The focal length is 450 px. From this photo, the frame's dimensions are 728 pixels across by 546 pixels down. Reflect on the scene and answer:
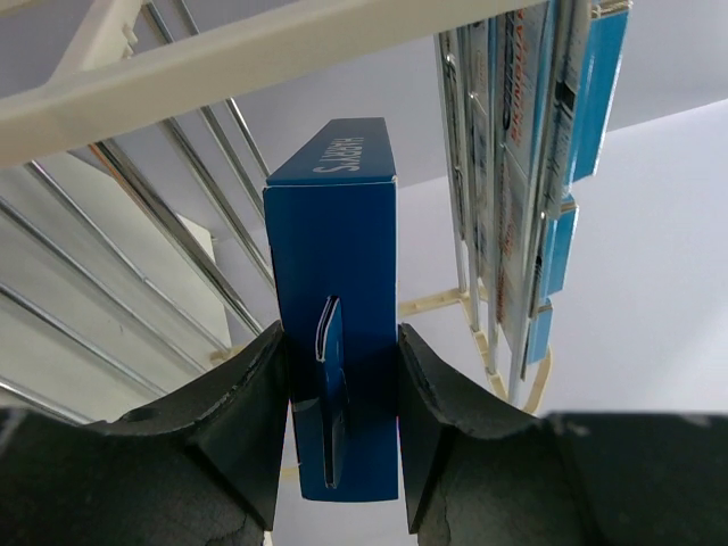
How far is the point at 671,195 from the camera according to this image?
2.291ft

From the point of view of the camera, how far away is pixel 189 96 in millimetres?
140

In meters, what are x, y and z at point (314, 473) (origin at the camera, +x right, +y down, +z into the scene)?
(-0.016, 0.064, 0.147)

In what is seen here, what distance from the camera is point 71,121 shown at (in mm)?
140

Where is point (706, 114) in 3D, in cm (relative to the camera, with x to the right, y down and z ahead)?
(55.2, -26.2, 70.6)

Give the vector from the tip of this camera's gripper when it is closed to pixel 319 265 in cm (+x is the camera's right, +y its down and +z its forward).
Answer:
(-0.6, -2.0, -3.2)

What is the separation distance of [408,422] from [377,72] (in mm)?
424

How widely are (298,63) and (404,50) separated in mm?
334

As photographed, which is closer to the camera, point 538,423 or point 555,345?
point 538,423

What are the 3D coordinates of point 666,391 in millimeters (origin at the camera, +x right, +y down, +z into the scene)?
(458, 171, 665)

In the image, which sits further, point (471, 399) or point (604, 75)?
point (604, 75)

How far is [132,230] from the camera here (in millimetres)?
501

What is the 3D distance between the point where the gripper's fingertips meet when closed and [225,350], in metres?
0.493

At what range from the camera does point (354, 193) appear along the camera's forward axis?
11.0cm

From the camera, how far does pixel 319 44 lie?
5.30 inches

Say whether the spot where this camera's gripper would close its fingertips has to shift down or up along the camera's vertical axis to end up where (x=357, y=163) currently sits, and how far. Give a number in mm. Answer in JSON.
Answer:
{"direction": "up", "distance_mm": 50}

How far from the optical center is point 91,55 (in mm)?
153

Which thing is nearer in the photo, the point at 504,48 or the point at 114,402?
the point at 504,48

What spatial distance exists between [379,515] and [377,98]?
60.5cm

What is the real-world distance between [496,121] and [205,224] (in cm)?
55.0

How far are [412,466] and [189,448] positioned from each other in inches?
1.96

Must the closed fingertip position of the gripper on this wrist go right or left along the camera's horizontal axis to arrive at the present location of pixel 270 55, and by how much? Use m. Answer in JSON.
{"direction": "left", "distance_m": 0.023}

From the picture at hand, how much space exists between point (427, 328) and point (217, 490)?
0.665 meters

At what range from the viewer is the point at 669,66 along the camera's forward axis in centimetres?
57.2

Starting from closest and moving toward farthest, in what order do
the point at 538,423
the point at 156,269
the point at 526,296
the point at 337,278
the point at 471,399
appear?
the point at 538,423, the point at 471,399, the point at 337,278, the point at 526,296, the point at 156,269

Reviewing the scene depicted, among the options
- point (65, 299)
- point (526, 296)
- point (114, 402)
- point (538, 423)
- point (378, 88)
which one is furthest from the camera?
point (378, 88)

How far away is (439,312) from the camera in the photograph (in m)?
0.720
